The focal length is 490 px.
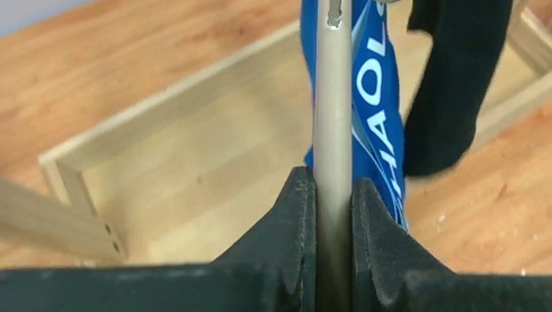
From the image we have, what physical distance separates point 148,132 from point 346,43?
1.606 ft

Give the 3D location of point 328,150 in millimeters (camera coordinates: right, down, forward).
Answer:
(14, -2, 127)

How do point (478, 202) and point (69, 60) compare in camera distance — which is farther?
point (69, 60)

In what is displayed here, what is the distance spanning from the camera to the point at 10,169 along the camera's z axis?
624 millimetres

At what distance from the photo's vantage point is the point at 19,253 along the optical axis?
57.9cm

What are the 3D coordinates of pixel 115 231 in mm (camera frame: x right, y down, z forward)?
(-171, 81, 563)

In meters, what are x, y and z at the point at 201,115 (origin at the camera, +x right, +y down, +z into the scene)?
(-0.088, -0.050, 0.603)

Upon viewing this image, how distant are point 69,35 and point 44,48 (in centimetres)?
3.6

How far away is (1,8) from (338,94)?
0.68m

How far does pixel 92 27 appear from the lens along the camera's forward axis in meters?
0.69

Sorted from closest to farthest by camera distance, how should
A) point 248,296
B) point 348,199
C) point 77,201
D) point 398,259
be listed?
point 248,296
point 398,259
point 348,199
point 77,201

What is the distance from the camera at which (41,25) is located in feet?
2.31

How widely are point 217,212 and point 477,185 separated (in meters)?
0.29

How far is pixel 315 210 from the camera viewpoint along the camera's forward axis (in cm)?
11.0

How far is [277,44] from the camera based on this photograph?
579mm

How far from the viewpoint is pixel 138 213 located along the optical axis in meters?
0.57

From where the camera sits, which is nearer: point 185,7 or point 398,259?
point 398,259

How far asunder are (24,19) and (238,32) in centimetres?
29.6

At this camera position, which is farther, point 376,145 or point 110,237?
point 110,237

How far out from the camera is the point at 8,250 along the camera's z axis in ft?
1.91

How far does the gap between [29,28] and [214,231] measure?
40.4 cm

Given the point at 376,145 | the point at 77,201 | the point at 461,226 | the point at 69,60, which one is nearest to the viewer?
the point at 376,145

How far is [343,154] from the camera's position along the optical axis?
12.6cm
